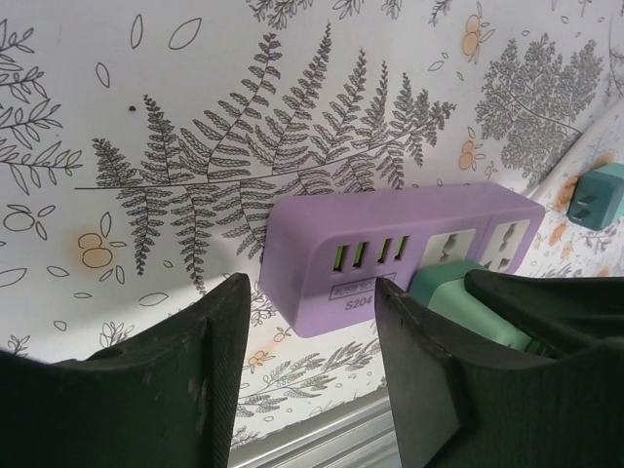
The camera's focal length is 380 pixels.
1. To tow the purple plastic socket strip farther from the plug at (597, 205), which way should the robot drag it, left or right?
left
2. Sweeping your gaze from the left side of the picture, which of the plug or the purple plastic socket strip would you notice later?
the plug
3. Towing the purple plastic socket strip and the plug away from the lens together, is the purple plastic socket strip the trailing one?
yes
